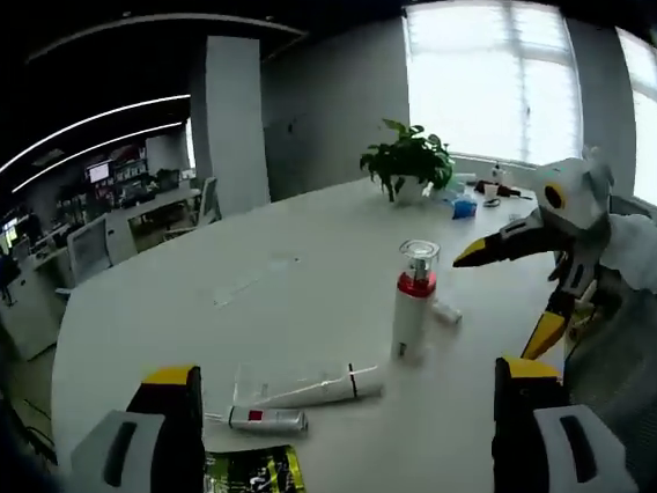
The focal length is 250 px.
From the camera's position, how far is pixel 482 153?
1.872 metres

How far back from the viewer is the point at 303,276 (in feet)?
1.742

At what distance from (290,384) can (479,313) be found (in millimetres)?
325

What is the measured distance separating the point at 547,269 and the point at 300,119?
3.351 metres

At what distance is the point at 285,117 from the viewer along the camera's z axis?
3243 mm

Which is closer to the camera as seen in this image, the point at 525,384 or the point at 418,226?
the point at 525,384

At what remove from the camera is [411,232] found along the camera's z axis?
2.325 feet

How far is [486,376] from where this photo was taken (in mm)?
239

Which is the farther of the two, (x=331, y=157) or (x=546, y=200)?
(x=331, y=157)

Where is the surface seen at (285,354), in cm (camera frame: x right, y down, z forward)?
(-6.5, 15.7, 33.0)

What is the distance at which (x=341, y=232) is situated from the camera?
29.48 inches

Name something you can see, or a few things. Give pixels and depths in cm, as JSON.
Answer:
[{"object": "white bottle", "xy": [413, 297], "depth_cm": 24.1}, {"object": "white round table", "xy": [263, 286], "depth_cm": 50.2}, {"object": "white tube", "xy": [319, 387], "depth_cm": 24.7}, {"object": "red label", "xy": [252, 416], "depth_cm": 20.9}, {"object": "potted plant", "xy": [407, 159], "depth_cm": 89.8}, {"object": "tiny white vial", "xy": [445, 313], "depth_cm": 33.8}]

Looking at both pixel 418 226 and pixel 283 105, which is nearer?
pixel 418 226

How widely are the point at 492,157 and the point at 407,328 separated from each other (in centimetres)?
229.0

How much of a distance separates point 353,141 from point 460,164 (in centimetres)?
127.0

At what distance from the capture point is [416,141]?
2.937ft

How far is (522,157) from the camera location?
1608mm

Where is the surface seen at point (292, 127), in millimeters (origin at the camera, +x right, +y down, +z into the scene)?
(-549, -1703, 3222)
